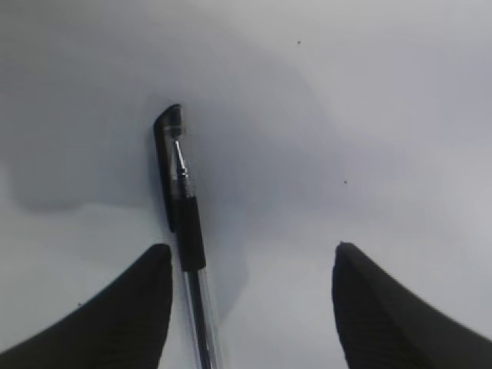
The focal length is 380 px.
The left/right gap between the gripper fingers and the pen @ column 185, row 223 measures 1.1 inches left.
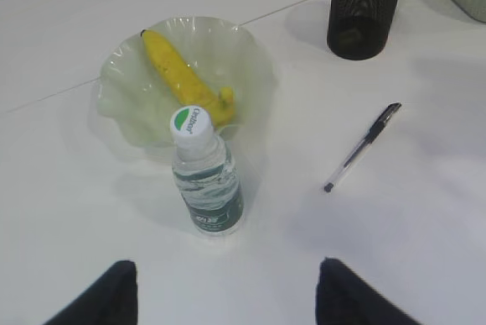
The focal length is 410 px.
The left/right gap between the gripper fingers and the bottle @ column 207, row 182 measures 0.5 inches left.
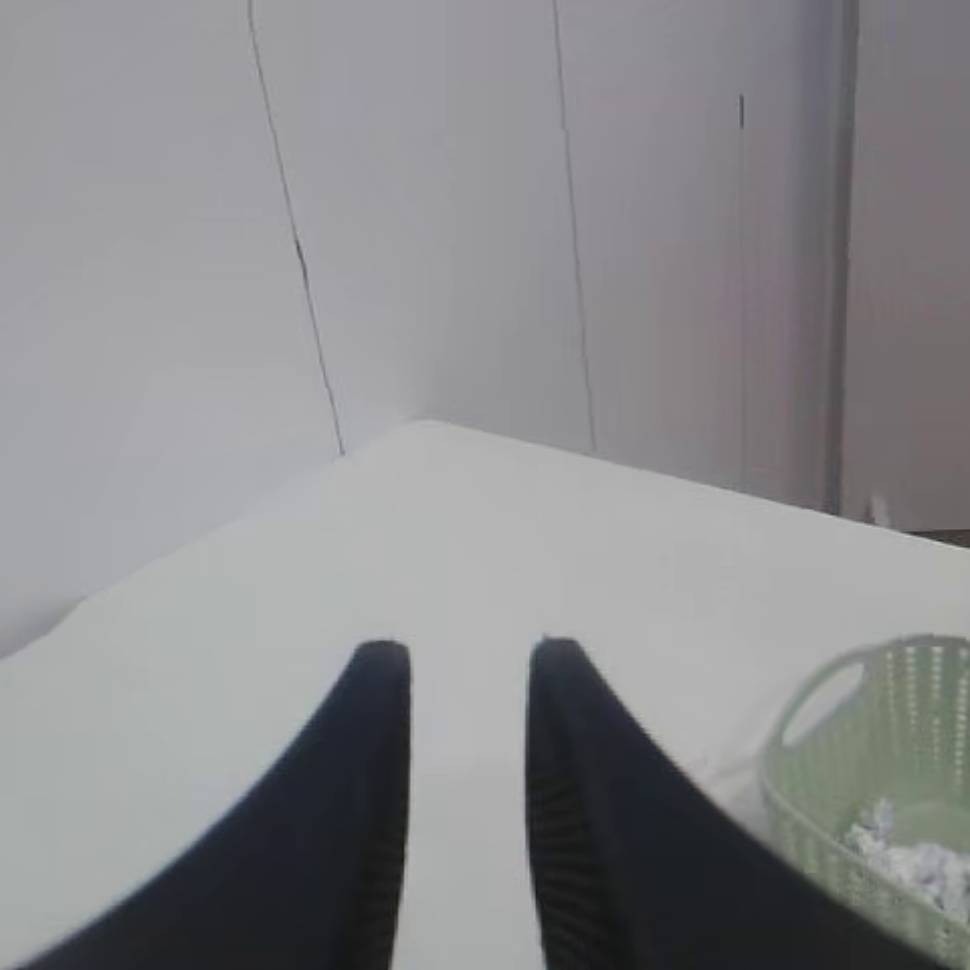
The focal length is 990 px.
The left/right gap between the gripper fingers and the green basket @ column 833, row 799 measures 7.0 inches right.
